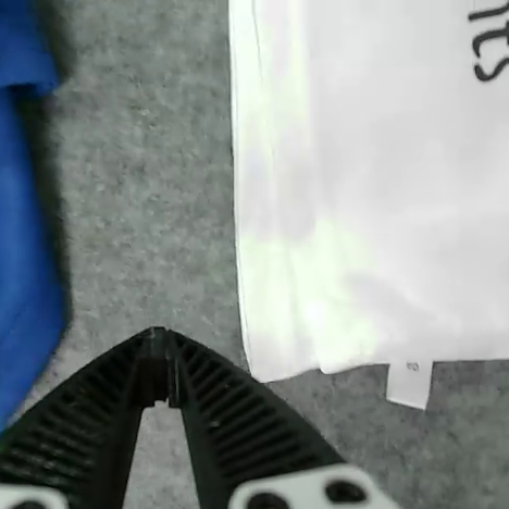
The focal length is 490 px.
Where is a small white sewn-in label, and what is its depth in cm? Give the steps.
Position in the image: (408, 377)
Endpoints: (387, 382), (430, 385)
Span in pixels = √((430 − 387)² + (385 − 382)²) = 43 px
Physical span ≈ 1.6 cm
Distance from the camera = focal length × physical span / span in pixels = 490 × 1.6 / 43 = 18.2 cm
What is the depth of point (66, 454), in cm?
8.5
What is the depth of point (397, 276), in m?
0.173
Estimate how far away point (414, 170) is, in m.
0.163
